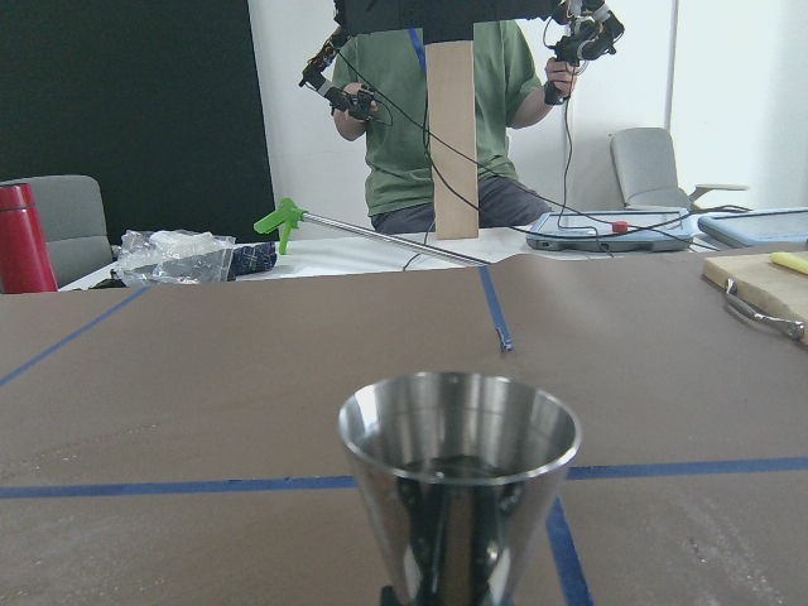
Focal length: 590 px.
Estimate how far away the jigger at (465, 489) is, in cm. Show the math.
Physical size ≈ 6.0 cm
Edge pixels: (360, 489), (557, 489)
Apparent size = 557 - 360 = 197 px
Depth = focal length · physical size / apparent size = 590 · 6.0 / 197 = 18.0 cm
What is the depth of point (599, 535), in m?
0.258
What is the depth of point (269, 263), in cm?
113.6
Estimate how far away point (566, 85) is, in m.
1.352
